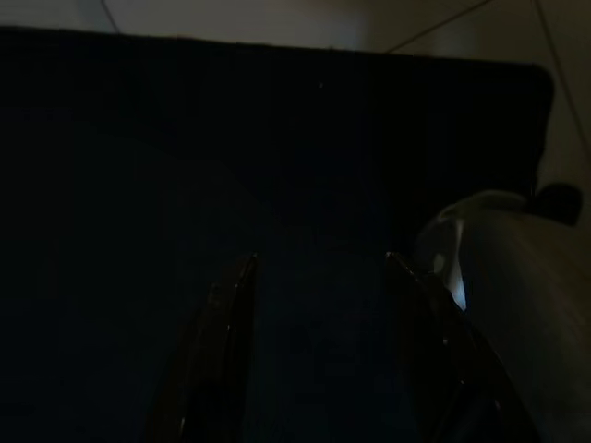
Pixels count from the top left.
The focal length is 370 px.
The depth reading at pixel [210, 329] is 7.4 centimetres.
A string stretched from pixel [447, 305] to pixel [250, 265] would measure 5.0 centimetres.
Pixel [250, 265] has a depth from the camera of 10.1 centimetres.
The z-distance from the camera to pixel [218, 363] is 6.8 centimetres.
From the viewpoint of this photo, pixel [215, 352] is 6.9 centimetres away.
